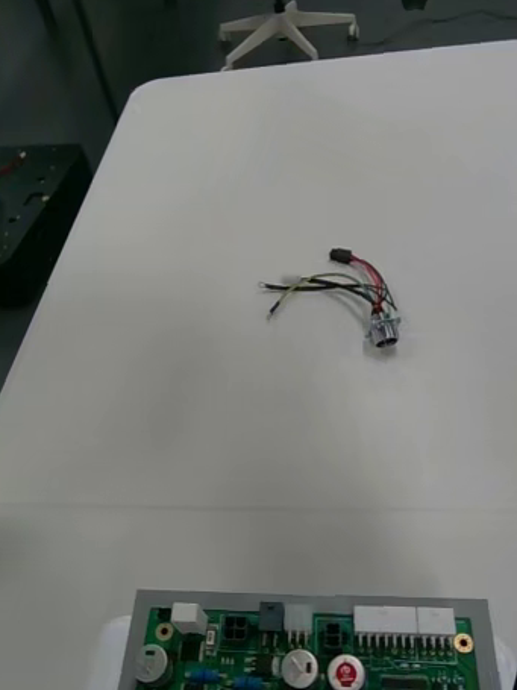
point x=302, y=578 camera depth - 480 mm
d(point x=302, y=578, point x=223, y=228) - 495 mm
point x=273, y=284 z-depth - 729 mm
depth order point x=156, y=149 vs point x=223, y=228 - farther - point x=156, y=149
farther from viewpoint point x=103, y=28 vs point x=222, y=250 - point x=103, y=28
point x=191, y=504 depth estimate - 542 mm
